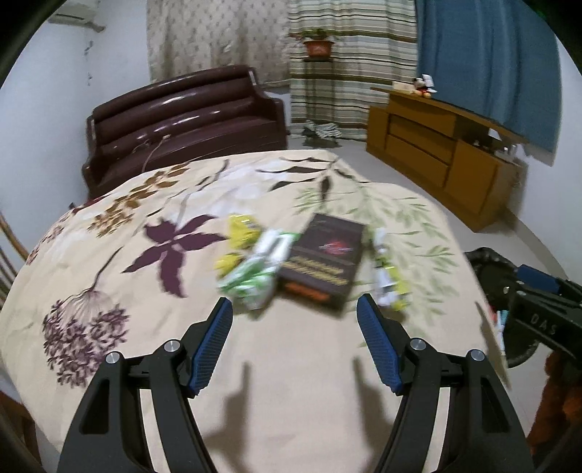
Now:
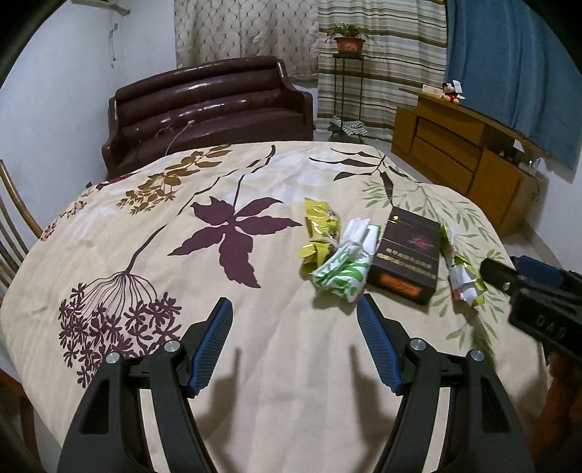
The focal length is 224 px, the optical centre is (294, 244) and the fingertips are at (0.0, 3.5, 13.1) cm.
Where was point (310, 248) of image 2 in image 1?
[224, 261]
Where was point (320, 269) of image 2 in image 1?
[225, 280]
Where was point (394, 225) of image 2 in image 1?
[311, 232]
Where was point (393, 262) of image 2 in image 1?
[295, 270]
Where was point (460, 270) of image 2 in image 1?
[381, 273]
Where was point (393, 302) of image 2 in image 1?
[304, 309]
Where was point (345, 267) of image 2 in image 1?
[249, 277]
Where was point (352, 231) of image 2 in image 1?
[261, 242]
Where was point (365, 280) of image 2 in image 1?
[271, 288]
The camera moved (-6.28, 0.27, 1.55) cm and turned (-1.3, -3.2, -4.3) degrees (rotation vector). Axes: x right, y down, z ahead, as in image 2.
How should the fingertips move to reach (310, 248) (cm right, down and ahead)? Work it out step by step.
Match in image 1: (224, 261)
Lens distortion: small
Corrected for the turn = (224, 261) rotated by (1.3, 3.2, 4.3) degrees = (237, 251)
Disparity in x = 237 − 310 = -73 px
Pixels from centre = 237 − 294 = -57 px
Depth = (focal length × move right − pixels from centre × move ahead) / disparity = (224 × (-6.28) − (-57) × 1.55) / (-73) = (-1406.72 − (-88.35)) / (-73) = -1318.37 / (-73) = 18.1 cm
Right of the camera = (x − centre x) × depth / focal length = (310 − 294) × 18.1 / 224 = 1.3 cm
Down from the camera = (y − centre y) × depth / focal length = (248 − 244) × 18.1 / 224 = 0.3 cm
From the fingertips = (right, down, depth) − fingertips = (1.3, 0.3, 18.1) − (0.0, 3.5, 13.1) = (1.3, -3.2, 5.0) cm
Between the fingers? no
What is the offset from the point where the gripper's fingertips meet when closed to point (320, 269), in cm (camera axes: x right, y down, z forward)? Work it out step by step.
Match in image 1: (225, 280)
Lens distortion: small
Corrected for the turn = (225, 280) rotated by (1.3, 3.2, 4.3) degrees = (236, 270)
Disparity in x = 236 − 320 = -84 px
Pixels from centre = 236 − 294 = -58 px
Depth = (focal length × move right − pixels from centre × move ahead) / disparity = (224 × (-6.28) − (-58) × 1.55) / (-84) = (-1406.72 − (-89.9)) / (-84) = -1316.82 / (-84) = 15.7 cm
Right of the camera = (x − centre x) × depth / focal length = (320 − 294) × 15.7 / 224 = 1.8 cm
Down from the camera = (y − centre y) × depth / focal length = (269 − 244) × 15.7 / 224 = 1.8 cm
From the fingertips = (right, down, depth) − fingertips = (1.8, 1.8, 15.7) − (0.0, 3.5, 13.1) = (1.8, -1.7, 2.6) cm
Between the fingers? no
